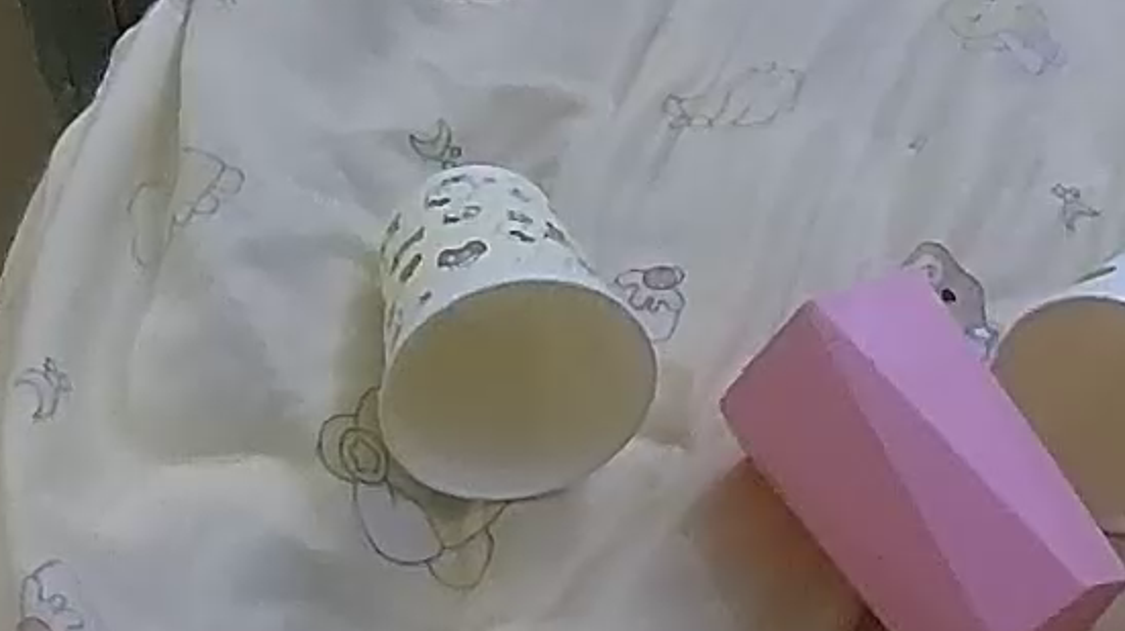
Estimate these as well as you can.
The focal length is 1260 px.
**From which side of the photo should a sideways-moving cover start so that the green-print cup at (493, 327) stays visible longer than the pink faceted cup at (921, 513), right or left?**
Right

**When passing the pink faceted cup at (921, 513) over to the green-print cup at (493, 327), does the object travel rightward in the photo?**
No

